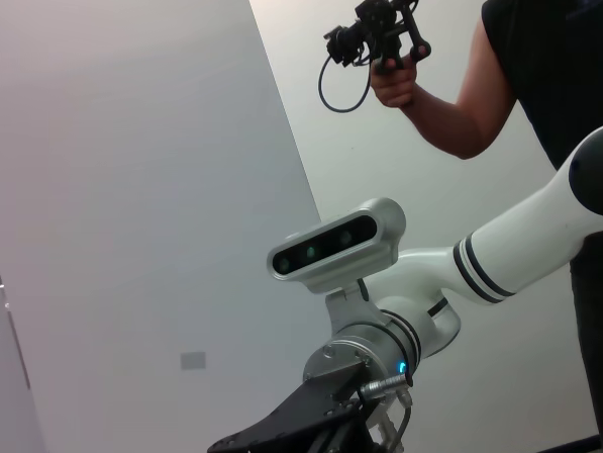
| person pixel | (550, 80) |
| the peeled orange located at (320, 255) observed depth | not visible |
| depth of the point at (75, 371) | 735mm |
